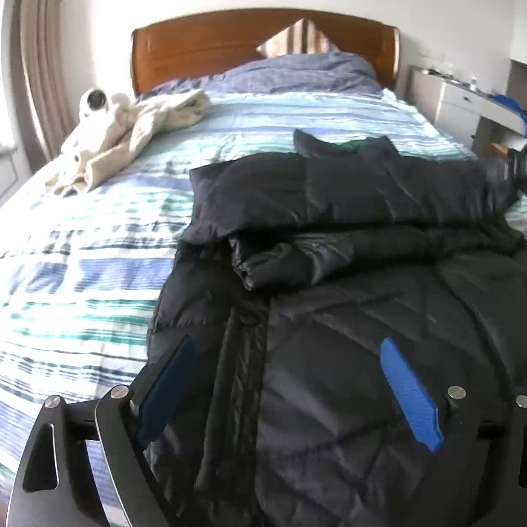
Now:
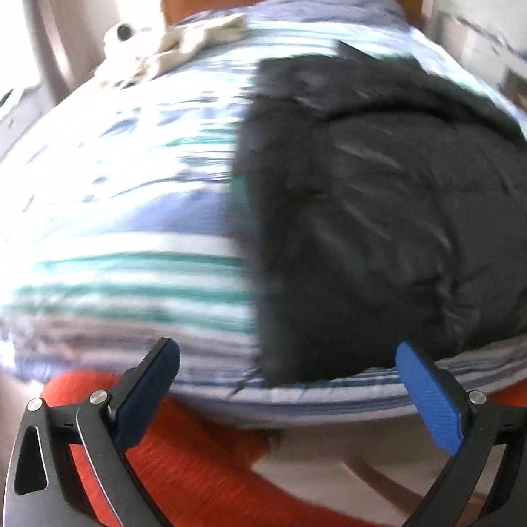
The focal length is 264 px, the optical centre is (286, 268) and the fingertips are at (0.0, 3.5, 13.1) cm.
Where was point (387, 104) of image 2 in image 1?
[348, 268]
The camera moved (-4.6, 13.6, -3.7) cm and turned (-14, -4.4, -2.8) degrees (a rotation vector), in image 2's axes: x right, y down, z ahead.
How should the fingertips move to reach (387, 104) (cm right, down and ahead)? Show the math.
Same point in image 1: (348, 268)
Lens distortion: too large to triangulate
Estimated depth ≈ 23.9 cm
Right of the camera ≈ 11.3 cm
Down from the camera ≈ -18.4 cm
From the fingertips = (right, down, depth) − fingertips = (11.3, -18.4, 23.9) − (0.0, 3.5, 13.1) = (11.3, -21.9, 10.8) cm
Between the fingers? no
